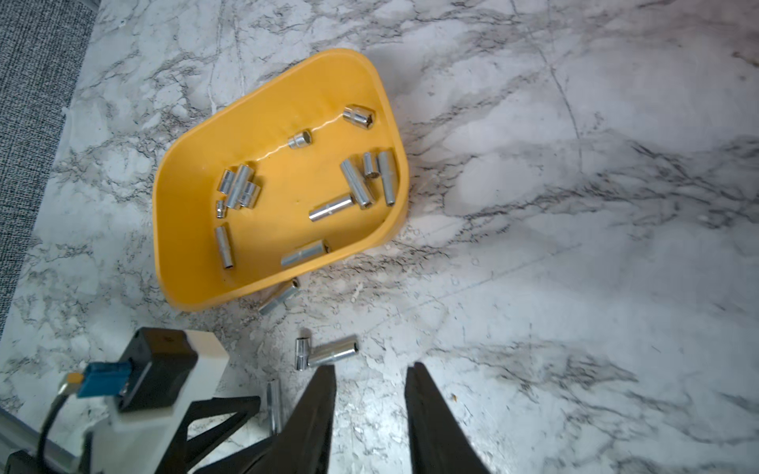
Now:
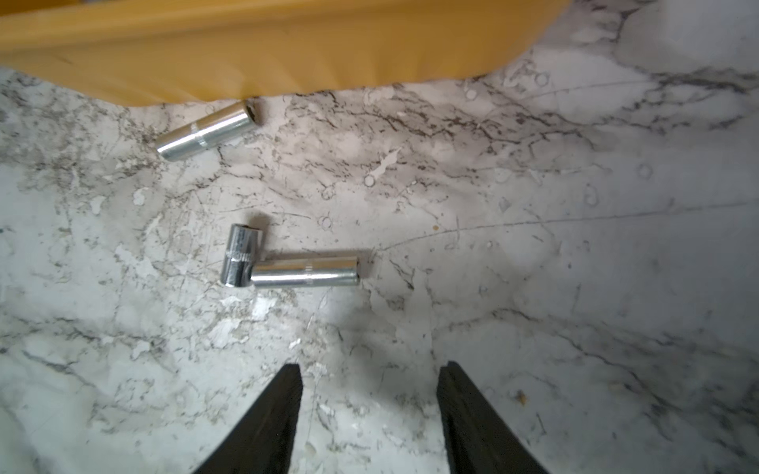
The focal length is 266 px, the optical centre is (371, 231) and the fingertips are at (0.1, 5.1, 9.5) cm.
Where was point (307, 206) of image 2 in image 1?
[327, 320]
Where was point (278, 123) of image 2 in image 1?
[308, 283]
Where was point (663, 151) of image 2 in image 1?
[480, 249]
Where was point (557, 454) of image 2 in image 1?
[482, 427]
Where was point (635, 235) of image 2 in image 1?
[481, 294]
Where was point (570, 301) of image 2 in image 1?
[461, 336]
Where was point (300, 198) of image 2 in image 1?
[323, 316]
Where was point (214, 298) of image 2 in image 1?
[293, 380]
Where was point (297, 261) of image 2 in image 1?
[327, 349]
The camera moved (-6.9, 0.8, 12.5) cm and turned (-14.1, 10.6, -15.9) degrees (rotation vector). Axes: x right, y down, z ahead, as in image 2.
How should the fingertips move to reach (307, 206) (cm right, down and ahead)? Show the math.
Same point in image 1: (327, 320)
Lens distortion: small, but non-square pixels can throw off triangulation
Estimated depth: about 12.6 cm
Right of the camera = (x - centre x) * depth / focal length = (307 - 371) * 12.6 / 266 = -3.0 cm
Down from the camera = (y - centre y) * depth / focal length = (206 - 231) * 12.6 / 266 = -1.2 cm
Offset = (right, down, depth) - fingertips = (-3.0, -1.2, 12.6) - (0.1, 5.1, 9.5) = (-3.1, -6.3, 3.1) cm
Between the fingers? no
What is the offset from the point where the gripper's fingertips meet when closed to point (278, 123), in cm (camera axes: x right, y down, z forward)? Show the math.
Same point in image 1: (308, 283)
Lens distortion: small, but non-square pixels can throw off triangulation
Estimated depth: about 12.8 cm
Right of the camera: about -4.4 cm
Down from the camera: about -4.8 cm
Offset = (right, down, depth) - fingertips = (-4.4, -4.8, 12.8) - (0.1, 5.1, 9.5) = (-4.5, -9.9, 3.3) cm
Between the fingers? no
